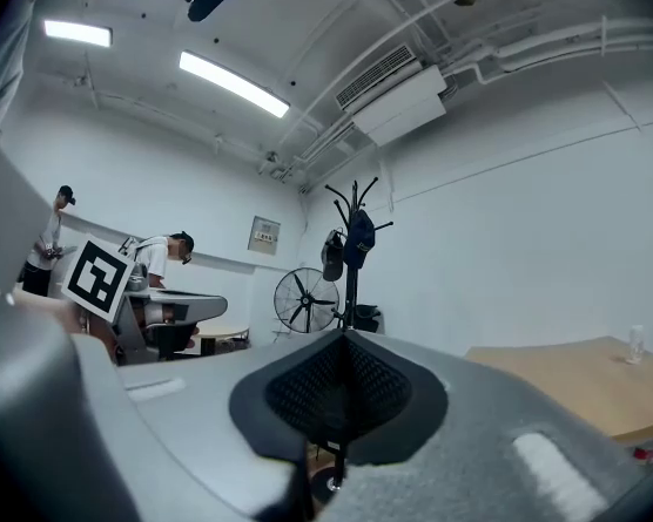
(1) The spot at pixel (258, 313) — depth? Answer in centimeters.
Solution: 250.2 centimeters
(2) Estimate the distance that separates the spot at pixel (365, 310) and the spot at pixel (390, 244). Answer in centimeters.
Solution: 70.1 centimeters
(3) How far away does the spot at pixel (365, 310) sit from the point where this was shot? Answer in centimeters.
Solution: 168.4 centimeters
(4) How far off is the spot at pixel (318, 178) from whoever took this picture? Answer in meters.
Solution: 2.768 meters
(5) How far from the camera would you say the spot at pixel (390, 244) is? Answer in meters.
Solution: 1.701 meters
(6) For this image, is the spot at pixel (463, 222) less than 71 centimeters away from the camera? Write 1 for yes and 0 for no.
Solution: 0
